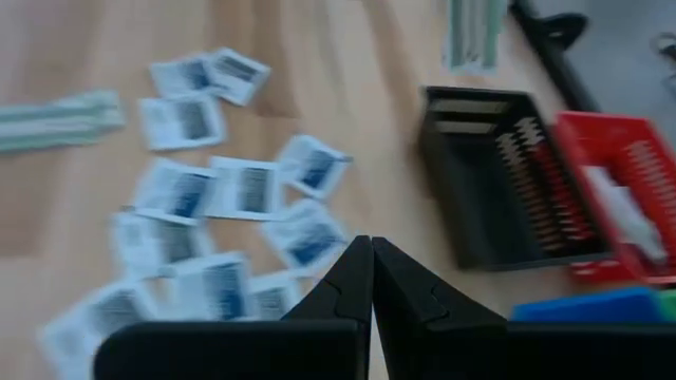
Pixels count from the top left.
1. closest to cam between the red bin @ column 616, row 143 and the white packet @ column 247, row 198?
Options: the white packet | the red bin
the white packet
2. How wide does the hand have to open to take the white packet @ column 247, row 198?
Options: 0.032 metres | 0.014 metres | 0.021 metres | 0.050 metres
0.050 metres
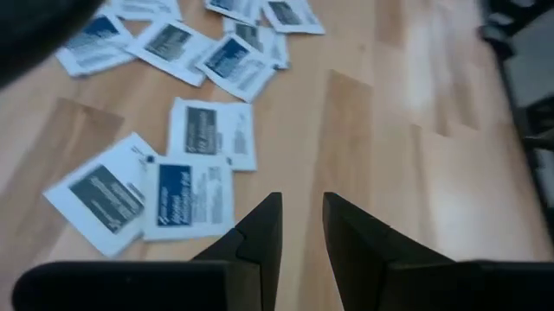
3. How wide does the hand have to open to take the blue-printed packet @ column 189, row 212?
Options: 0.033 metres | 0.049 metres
0.049 metres
